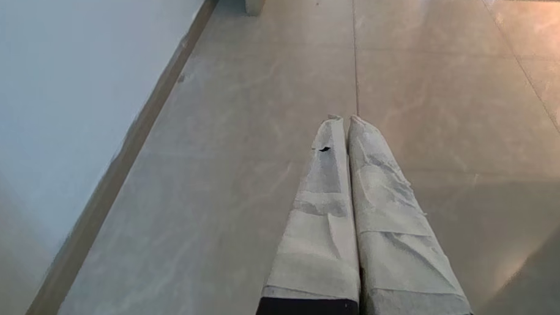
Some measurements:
what is distance of the spot at pixel x=301, y=114 to the camera
Report lengths in feet. Roughly is fine. 4 feet.
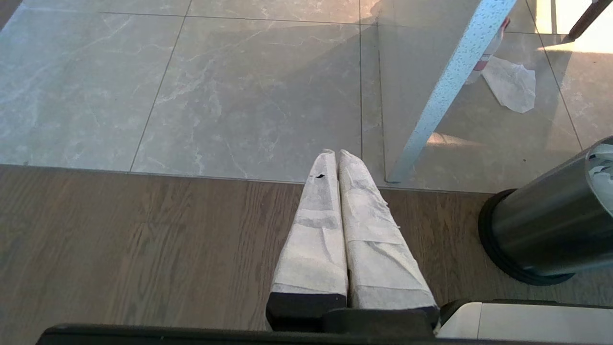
what is distance of the spot at pixel x=100, y=48 to the camera
Report lengths in feet. Roughly is fine. 3 feet.
